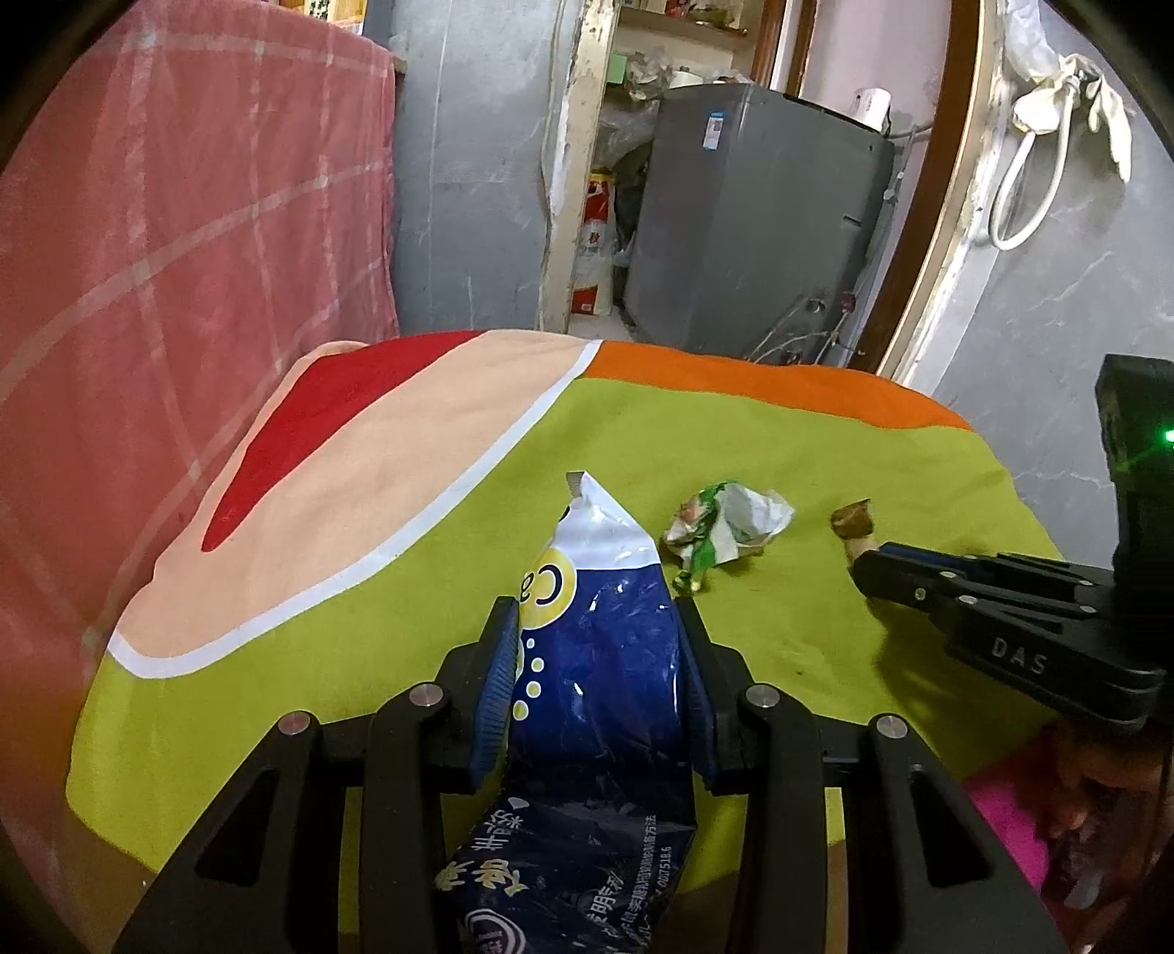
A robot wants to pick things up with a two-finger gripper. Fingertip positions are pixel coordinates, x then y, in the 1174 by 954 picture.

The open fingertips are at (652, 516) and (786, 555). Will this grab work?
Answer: Yes

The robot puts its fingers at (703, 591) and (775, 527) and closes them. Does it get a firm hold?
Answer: Yes

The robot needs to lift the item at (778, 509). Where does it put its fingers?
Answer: [[683, 487], [760, 591]]

